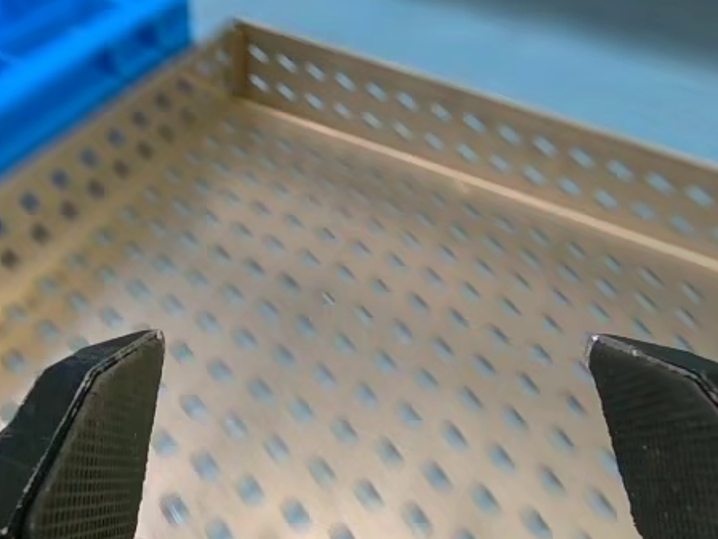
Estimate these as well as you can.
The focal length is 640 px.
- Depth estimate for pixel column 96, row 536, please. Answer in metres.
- 0.068m
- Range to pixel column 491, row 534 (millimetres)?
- 174mm
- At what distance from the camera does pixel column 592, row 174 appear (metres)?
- 0.273m
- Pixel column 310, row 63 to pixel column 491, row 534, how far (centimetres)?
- 21.6cm
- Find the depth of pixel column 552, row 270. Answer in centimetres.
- 25.0cm
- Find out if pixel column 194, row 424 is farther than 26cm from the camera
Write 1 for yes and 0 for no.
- 0
